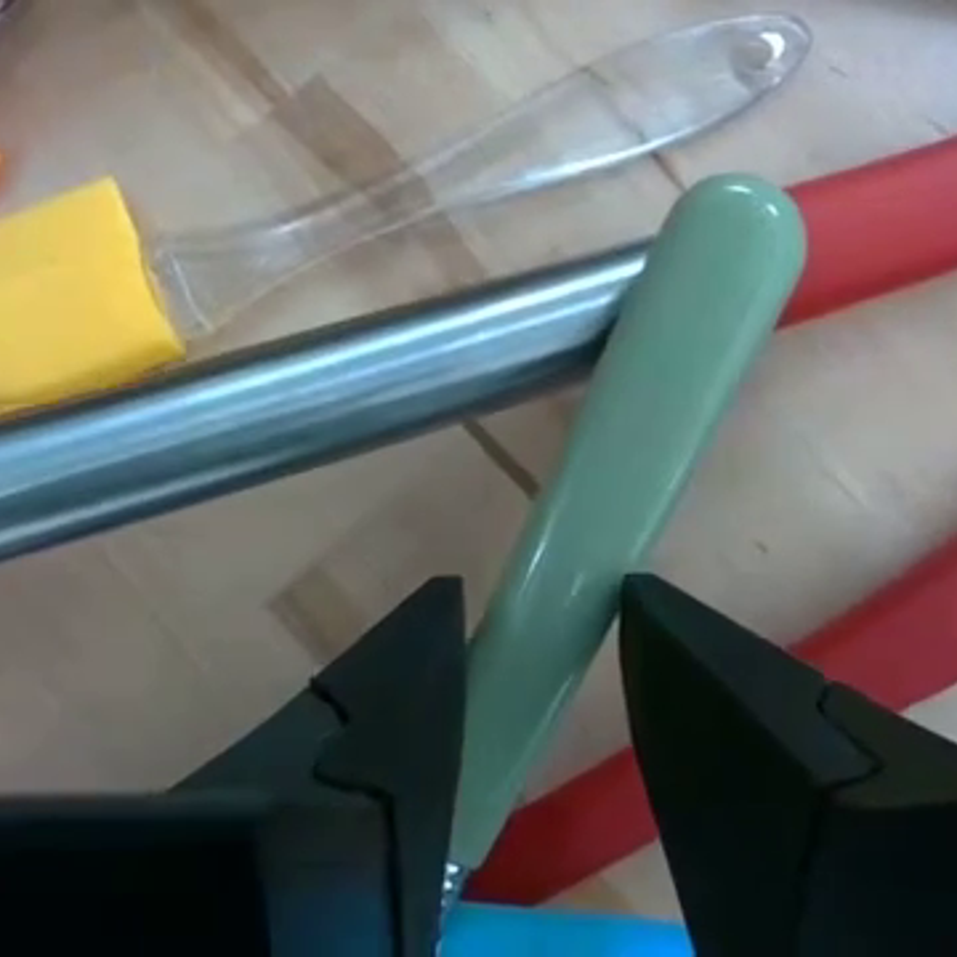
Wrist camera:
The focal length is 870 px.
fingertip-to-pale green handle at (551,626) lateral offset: Left 0.002 m.
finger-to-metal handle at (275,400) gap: 0.049 m.
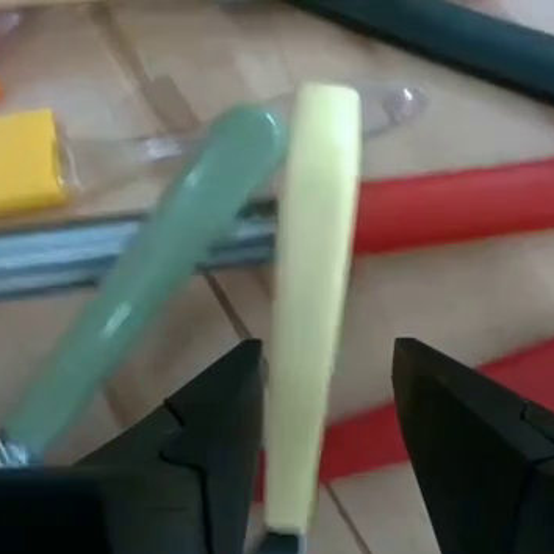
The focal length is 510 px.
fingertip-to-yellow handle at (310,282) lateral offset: Left 0.007 m.
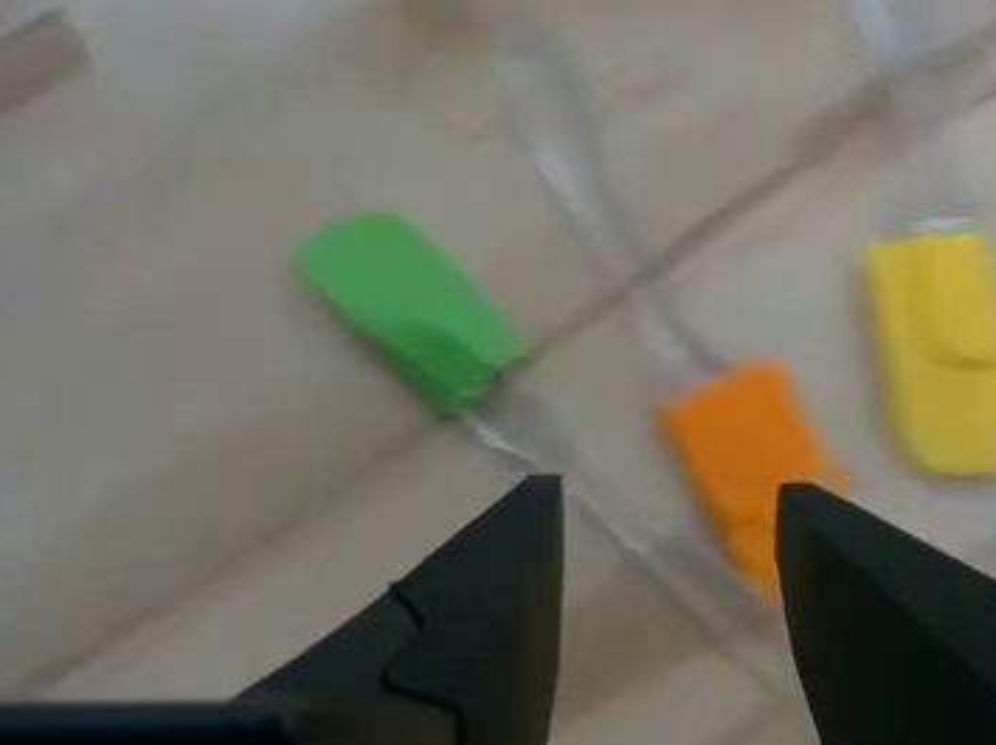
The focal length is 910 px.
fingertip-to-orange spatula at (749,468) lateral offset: Right 0.033 m.
